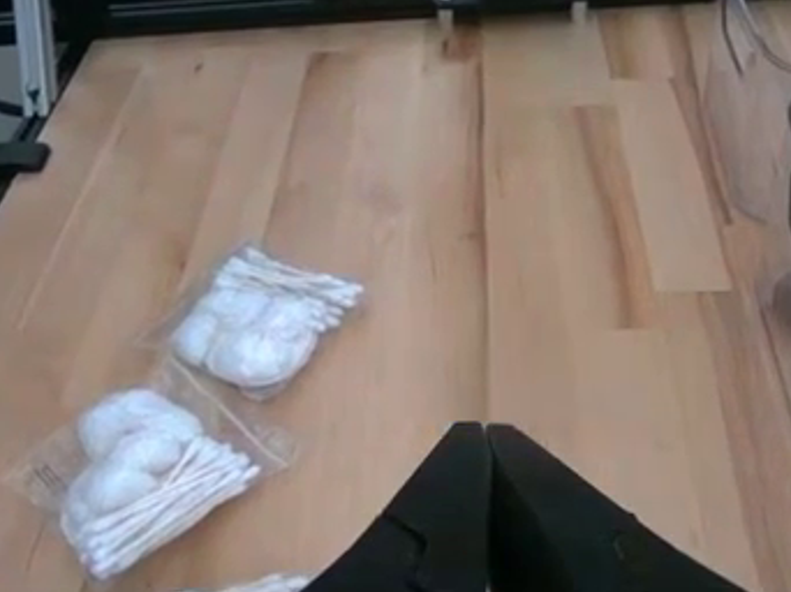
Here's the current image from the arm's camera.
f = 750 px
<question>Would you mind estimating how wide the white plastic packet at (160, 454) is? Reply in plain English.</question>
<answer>The true width of the white plastic packet at (160, 454) is 9.2 centimeters.</answer>
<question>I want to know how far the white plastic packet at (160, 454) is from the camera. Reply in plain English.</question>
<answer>The distance between the lens and the white plastic packet at (160, 454) is 34.6 centimeters.</answer>
